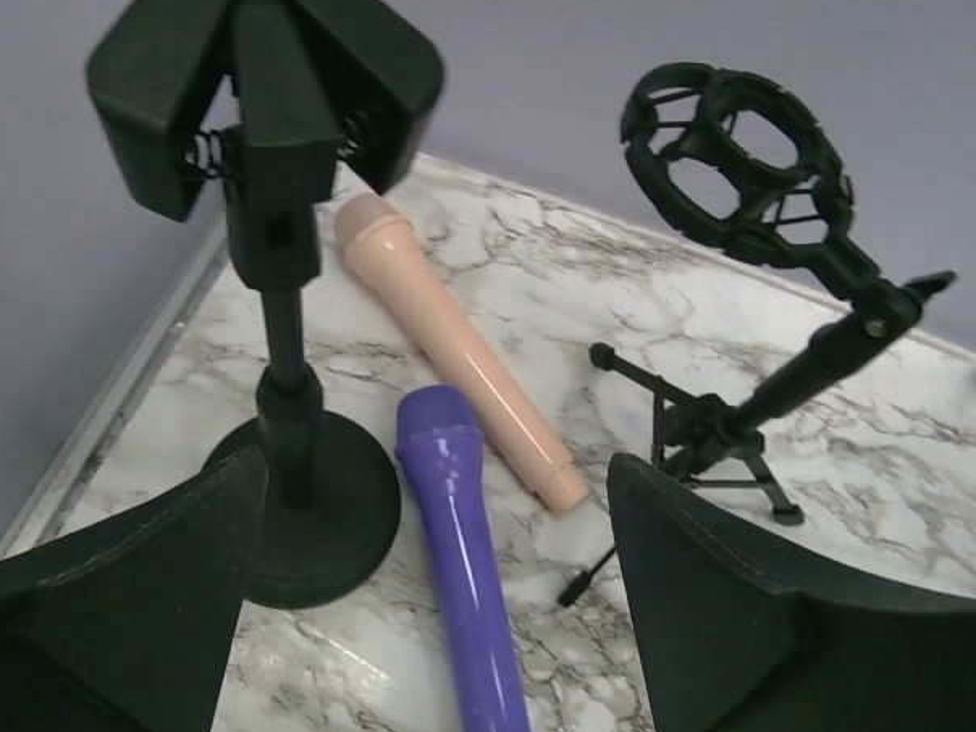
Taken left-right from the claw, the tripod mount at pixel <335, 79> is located 13 mm left.
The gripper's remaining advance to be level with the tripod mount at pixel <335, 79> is 18 mm.
